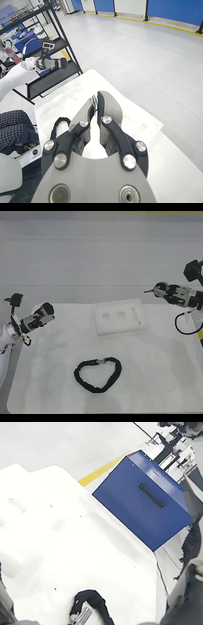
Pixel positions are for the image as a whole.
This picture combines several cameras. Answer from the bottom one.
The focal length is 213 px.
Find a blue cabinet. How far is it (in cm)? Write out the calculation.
Pixel: (146, 503)
Endpoints: (113, 469), (179, 531)
Apparent size = √((179 - 113)² + (531 - 469)²) = 91 px
Physical size ≈ 39.9 cm
Distance = focal length · physical size / apparent size = 213 · 39.9 / 91 = 93.4 cm
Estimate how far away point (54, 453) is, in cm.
260.9
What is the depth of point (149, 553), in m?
0.892
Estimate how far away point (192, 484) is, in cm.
308.8
